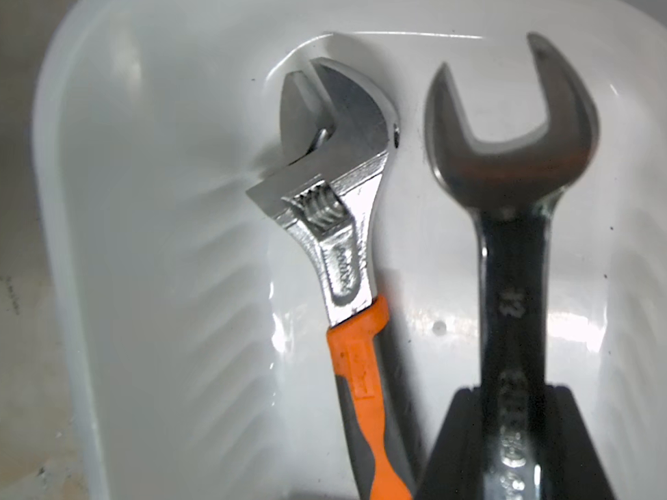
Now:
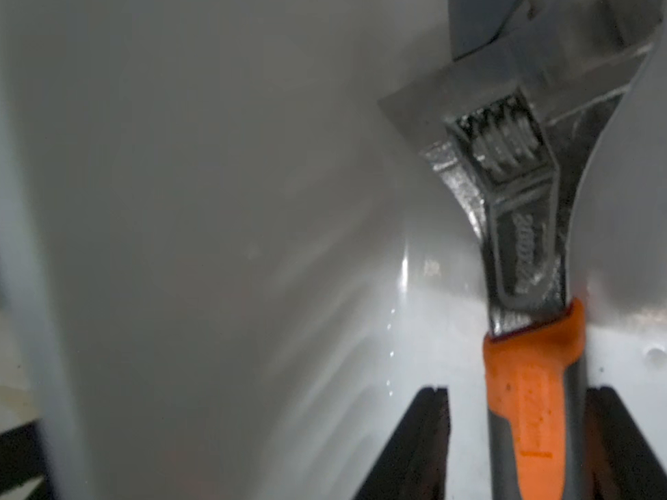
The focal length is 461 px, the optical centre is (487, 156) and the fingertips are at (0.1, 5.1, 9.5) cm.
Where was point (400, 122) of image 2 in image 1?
[259, 202]
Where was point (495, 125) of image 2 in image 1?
[315, 199]
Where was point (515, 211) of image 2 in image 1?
[334, 247]
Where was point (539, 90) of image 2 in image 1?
[336, 179]
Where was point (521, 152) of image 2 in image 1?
[332, 213]
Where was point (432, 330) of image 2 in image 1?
[294, 336]
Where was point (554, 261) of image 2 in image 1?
[360, 275]
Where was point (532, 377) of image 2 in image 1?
[356, 345]
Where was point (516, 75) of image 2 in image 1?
[322, 171]
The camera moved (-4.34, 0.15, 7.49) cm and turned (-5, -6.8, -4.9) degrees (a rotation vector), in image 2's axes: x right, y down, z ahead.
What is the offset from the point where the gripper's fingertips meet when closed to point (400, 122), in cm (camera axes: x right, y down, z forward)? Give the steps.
Match in image 1: (259, 202)
Lens distortion: small
With the camera's turn undone = (259, 202) rotated by (5, 6.8, 4.9) degrees = (323, 144)
Disparity in x = 323 - 400 = -77 px
Pixels from centre = 323 - 487 = -164 px
Depth = (focal length × move right - pixels from centre × move ahead) / disparity = (461 × (-4.34) - (-164) × 7.49) / (-77) = (-2000.74 - (-1228.36)) / (-77) = -772.38 / (-77) = 10.0 cm
Right of the camera = (x - centre x) × depth / focal length = (400 - 487) × 10.0 / 461 = -1.9 cm
Down from the camera = (y - centre y) × depth / focal length = (122 - 156) × 10.0 / 461 = -0.7 cm
From the fingertips = (right, down, depth) - fingertips = (-1.9, -0.7, 10.0) - (0.1, 5.1, 9.5) = (-2.0, -5.8, 0.5) cm
Would the fingertips close on that exact spot? no
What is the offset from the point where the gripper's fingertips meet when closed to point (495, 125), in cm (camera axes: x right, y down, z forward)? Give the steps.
Match in image 1: (315, 199)
Lens distortion: small
With the camera's turn undone = (315, 199) rotated by (5, 6.8, 4.9) degrees = (374, 146)
Disparity in x = 374 - 495 = -121 px
Pixels from centre = 374 - 487 = -113 px
Depth = (focal length × move right - pixels from centre × move ahead) / disparity = (461 × (-4.34) - (-113) × 7.49) / (-121) = (-2000.74 - (-846.37)) / (-121) = -1154.37 / (-121) = 9.5 cm
Right of the camera = (x - centre x) × depth / focal length = (495 - 487) × 9.5 / 461 = 0.2 cm
Down from the camera = (y - centre y) × depth / focal length = (125 - 156) × 9.5 / 461 = -0.6 cm
From the fingertips = (right, down, depth) - fingertips = (0.2, -0.6, 9.5) - (0.1, 5.1, 9.5) = (0.1, -5.7, 0.0) cm
Would the fingertips close on that exact spot? no
